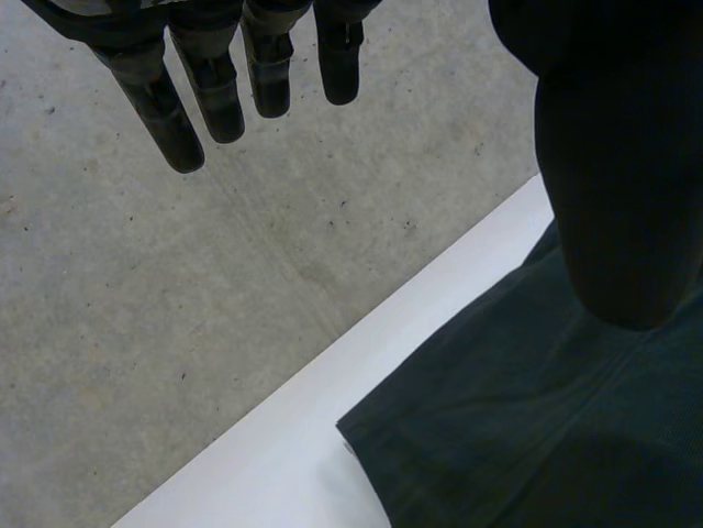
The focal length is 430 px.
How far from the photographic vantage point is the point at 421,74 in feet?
2.49

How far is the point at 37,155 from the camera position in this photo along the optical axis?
557 mm

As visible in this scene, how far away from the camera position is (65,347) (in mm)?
554

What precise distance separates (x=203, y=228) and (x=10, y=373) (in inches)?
11.70

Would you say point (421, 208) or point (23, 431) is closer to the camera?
point (23, 431)

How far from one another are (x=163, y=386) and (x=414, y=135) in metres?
0.56

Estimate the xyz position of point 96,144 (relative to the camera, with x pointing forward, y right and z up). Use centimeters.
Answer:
(58.1, -34.8, 16.7)

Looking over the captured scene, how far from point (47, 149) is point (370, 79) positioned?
48.9cm

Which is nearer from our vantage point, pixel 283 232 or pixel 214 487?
pixel 214 487

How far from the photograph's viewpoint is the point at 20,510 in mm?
529

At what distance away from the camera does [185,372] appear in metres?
0.60

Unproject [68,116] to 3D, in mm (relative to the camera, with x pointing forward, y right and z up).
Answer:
(572, -380, 203)

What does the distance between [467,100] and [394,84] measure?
0.481 ft

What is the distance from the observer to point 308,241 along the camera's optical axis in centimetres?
67.3

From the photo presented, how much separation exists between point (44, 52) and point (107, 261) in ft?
0.94

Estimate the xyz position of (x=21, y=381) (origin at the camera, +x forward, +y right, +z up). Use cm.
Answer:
(53.6, -41.6, -14.2)

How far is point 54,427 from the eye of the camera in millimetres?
545

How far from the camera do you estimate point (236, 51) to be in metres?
0.65

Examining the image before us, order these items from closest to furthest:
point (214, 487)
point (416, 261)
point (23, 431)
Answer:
point (214, 487) → point (23, 431) → point (416, 261)

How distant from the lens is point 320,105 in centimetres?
69.2

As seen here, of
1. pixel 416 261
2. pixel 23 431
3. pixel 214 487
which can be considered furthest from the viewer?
pixel 416 261

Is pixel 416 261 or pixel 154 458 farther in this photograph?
pixel 416 261

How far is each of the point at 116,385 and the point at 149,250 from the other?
0.611 feet
